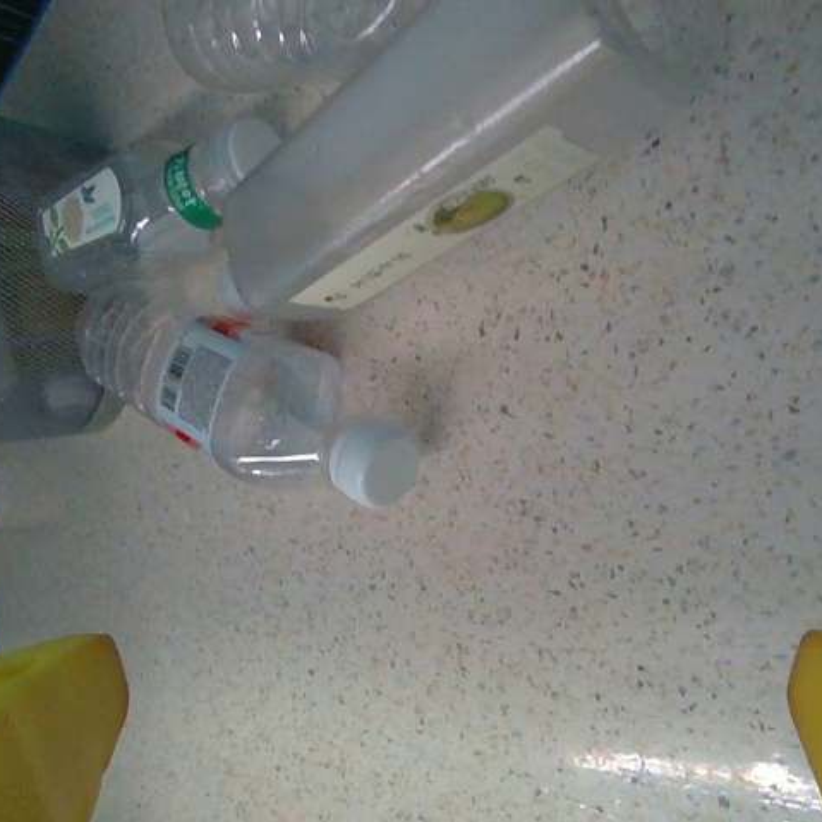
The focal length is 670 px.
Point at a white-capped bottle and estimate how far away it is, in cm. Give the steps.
Position in the image: (143, 210)
Edge pixels: (145, 144), (177, 265)
Apparent size = √((177 − 145)² + (265 − 144)²) = 125 px
Actual size ≈ 6.3 cm
Depth = focal length × actual size / apparent size = 670 × 6.3 / 125 = 33.8 cm
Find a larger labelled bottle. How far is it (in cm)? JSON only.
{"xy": [501, 98], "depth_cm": 18.0}
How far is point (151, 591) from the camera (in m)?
0.45
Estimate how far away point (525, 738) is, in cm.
25.1
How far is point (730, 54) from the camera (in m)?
0.19
